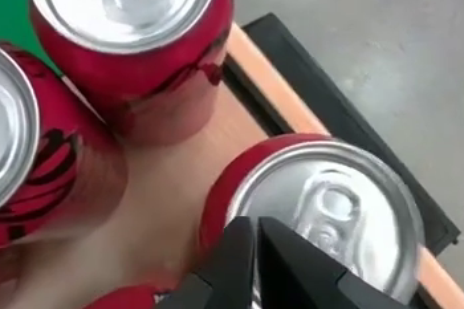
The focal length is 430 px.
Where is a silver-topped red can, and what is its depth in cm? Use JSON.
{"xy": [308, 181], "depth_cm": 12.0}
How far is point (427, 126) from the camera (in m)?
1.185
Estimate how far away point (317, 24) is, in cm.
120.7
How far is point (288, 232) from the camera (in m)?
0.093
